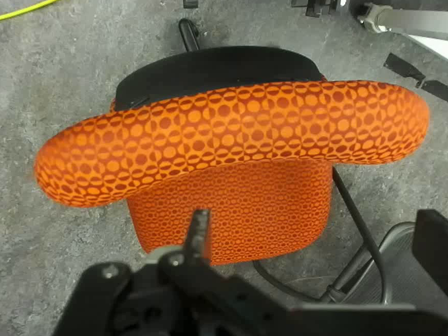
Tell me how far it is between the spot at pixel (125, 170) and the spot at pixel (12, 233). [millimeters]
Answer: 1289 millimeters
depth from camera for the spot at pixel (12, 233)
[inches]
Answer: 57.1 inches
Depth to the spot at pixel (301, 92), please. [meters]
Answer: 0.377 meters
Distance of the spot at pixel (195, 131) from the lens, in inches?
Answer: 14.7 inches
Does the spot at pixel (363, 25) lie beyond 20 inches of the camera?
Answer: Yes
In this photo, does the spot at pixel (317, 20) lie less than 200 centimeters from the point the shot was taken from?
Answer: Yes
